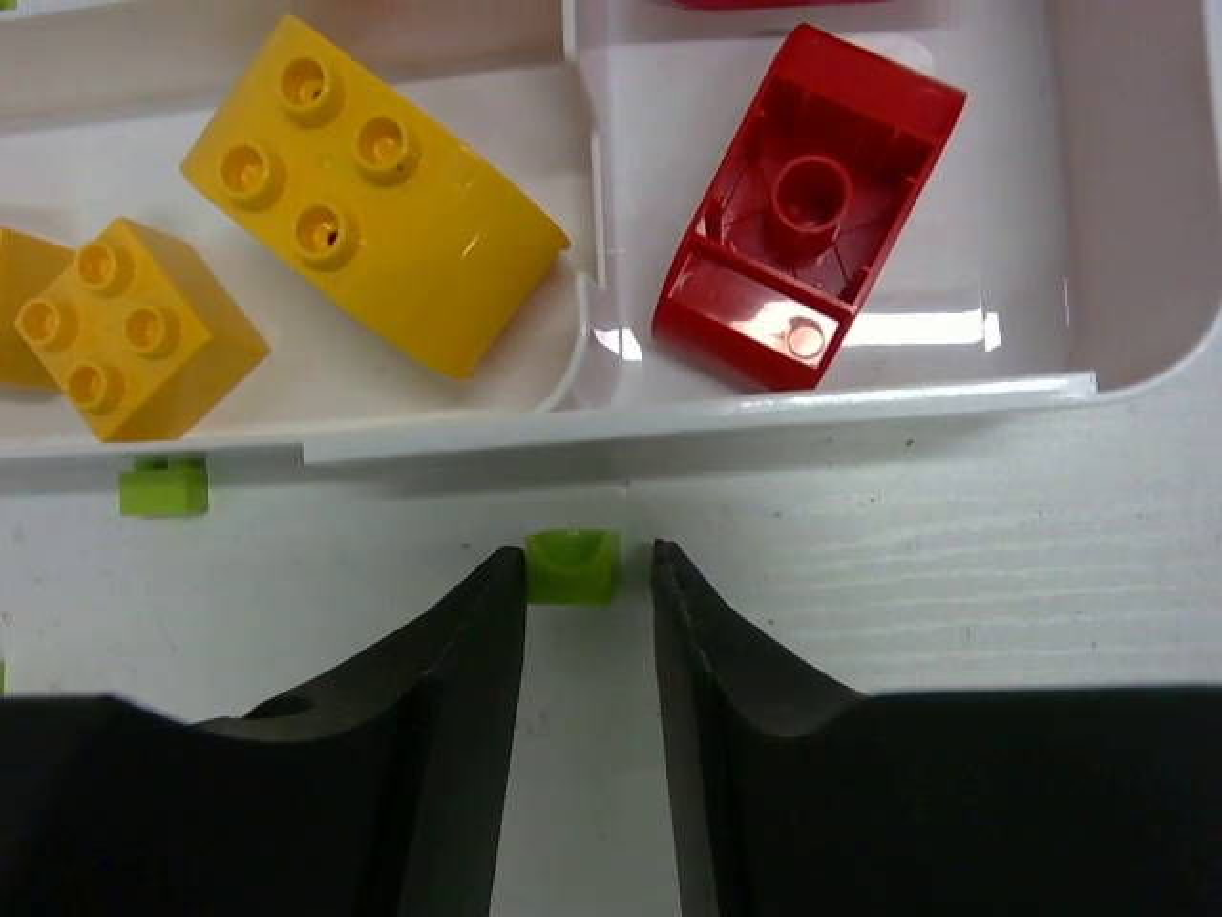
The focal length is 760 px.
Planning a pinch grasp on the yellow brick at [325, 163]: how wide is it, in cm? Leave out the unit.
3.1

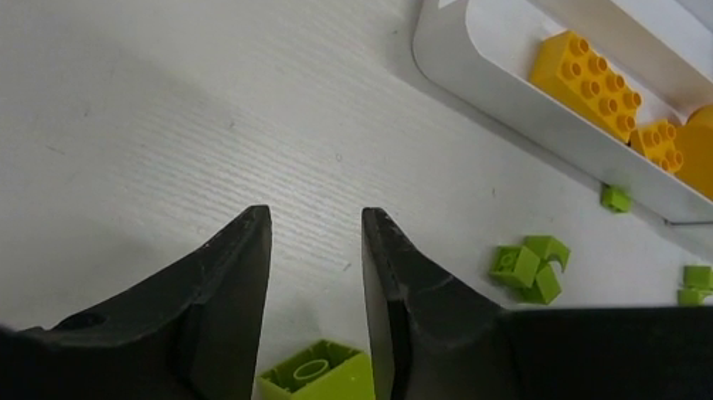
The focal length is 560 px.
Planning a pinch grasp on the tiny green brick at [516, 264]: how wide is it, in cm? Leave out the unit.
2.1

